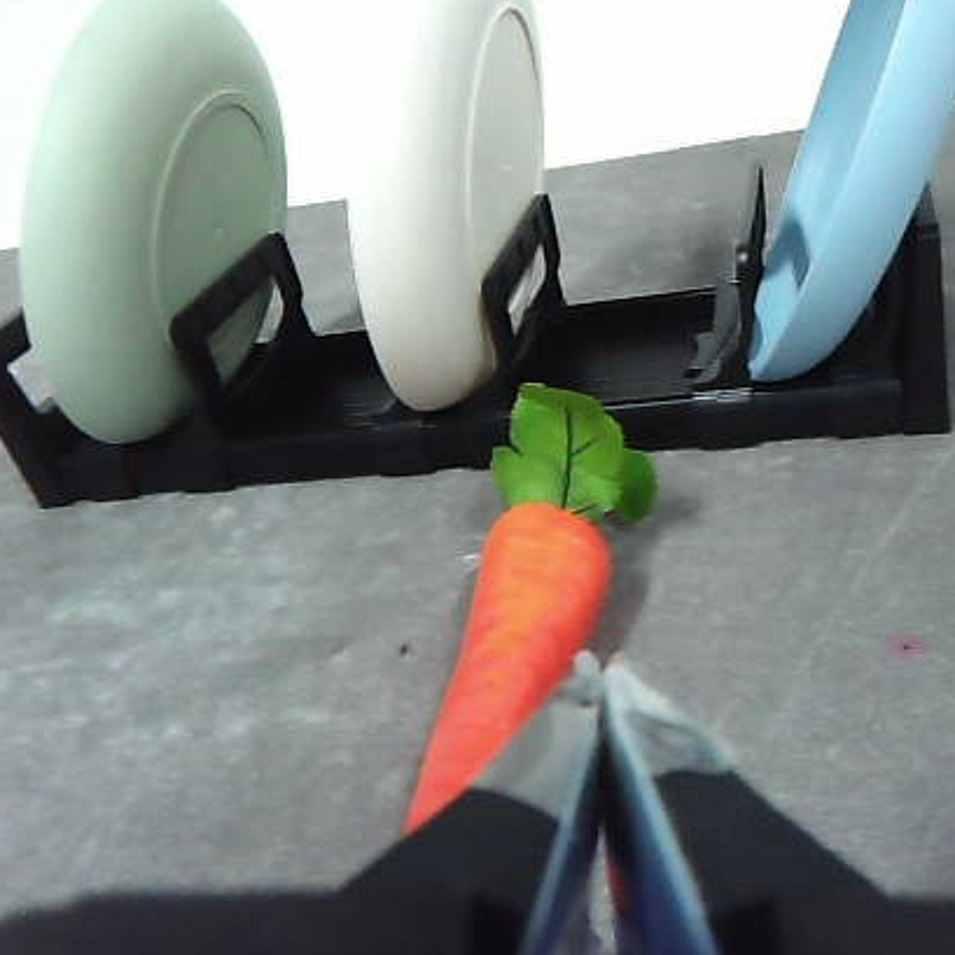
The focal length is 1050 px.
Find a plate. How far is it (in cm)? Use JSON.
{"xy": [157, 157], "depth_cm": 39.8}
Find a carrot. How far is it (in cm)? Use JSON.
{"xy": [563, 472], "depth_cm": 34.2}
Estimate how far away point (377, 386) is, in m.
0.500
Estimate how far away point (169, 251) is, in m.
0.416
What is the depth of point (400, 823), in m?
0.284
